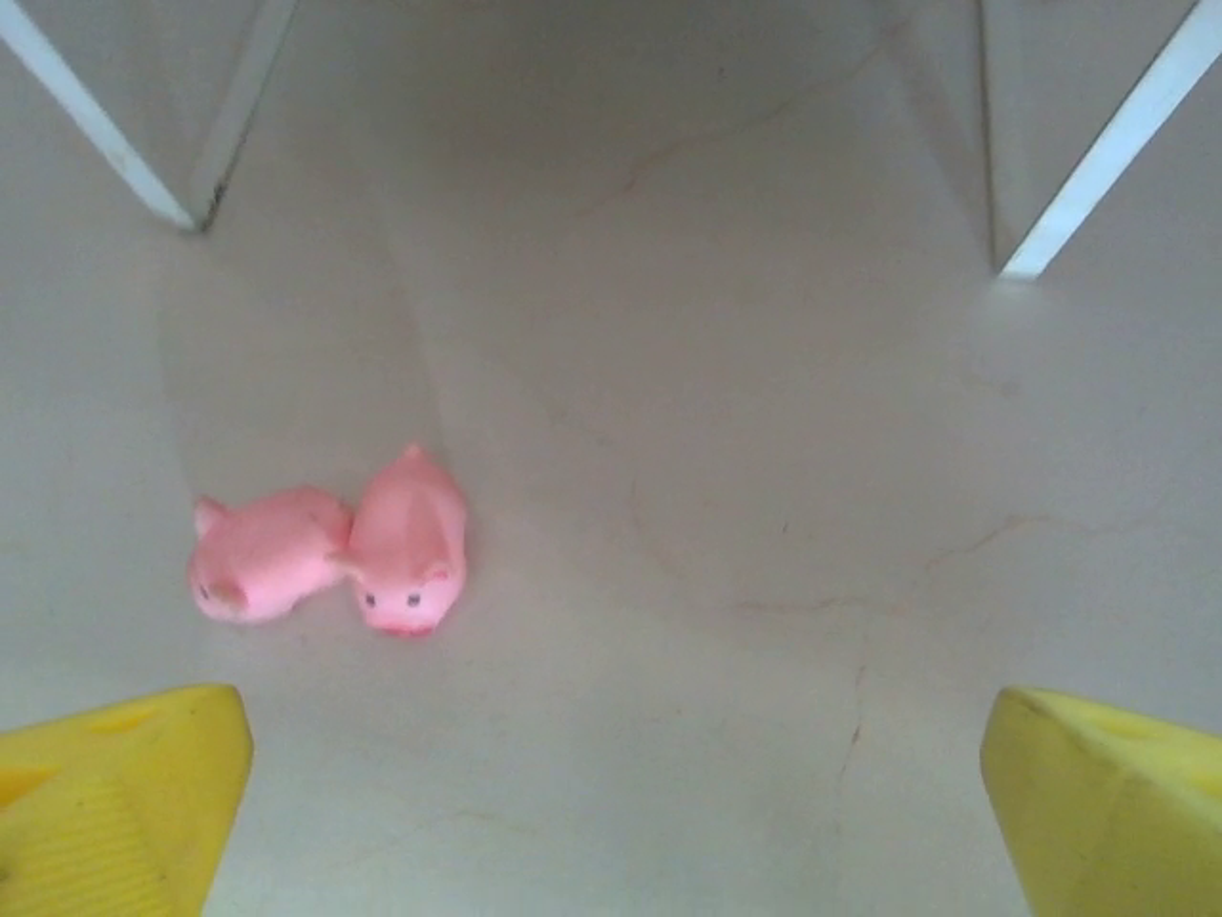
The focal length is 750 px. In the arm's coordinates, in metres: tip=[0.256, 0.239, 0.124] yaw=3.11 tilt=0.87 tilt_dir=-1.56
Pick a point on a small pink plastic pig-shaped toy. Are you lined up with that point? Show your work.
Small pink plastic pig-shaped toy: pixel (264, 554)
Where the gripper would land if it went straight down: (634, 752)
Error right in the image ≈ -0.097 m
Error up in the image ≈ 0.046 m
Image right, in the arm's axes = (cos(yaw), sin(yaw)) = (cos(3.11), sin(3.11)) = (-1.000, 0.032)
Image up, in the arm's axes = (-sin(yaw), cos(yaw)) = (-0.032, -1.000)
Move = error right × image right + error up × image up = -0.097 × (-1.000, 0.032) + 0.046 × (-0.032, -1.000) = (0.096, -0.049) m
Goal = tip + move = (0.256, 0.239) + (0.096, -0.049) = (0.352, 0.190) m
Length of the move = √(0.096² + (-0.049)²) = 0.108 m
Lined up (within 0.02 m)? 0.108 ≥ 0.02, so no
